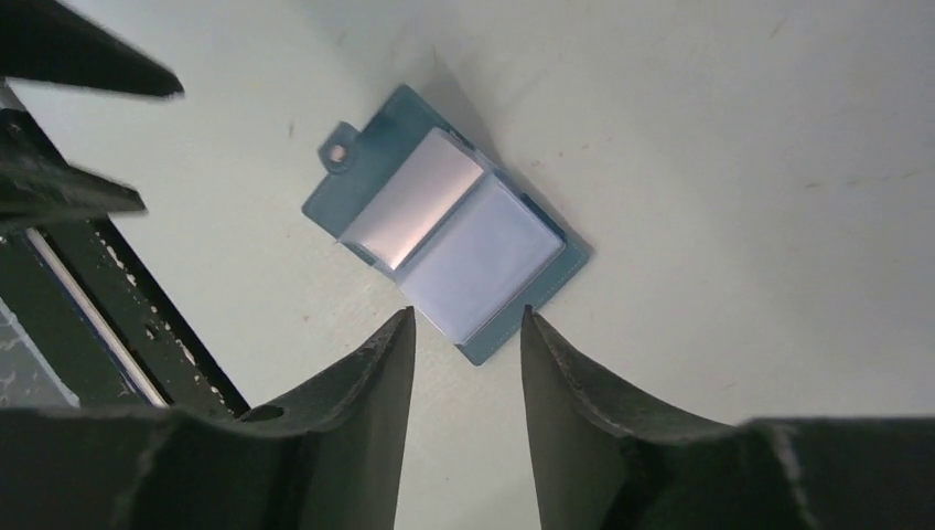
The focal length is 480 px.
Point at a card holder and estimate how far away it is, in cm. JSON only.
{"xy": [414, 199], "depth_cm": 31.2}
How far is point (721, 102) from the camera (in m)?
0.272
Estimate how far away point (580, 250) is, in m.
0.294
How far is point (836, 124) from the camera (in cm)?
26.0
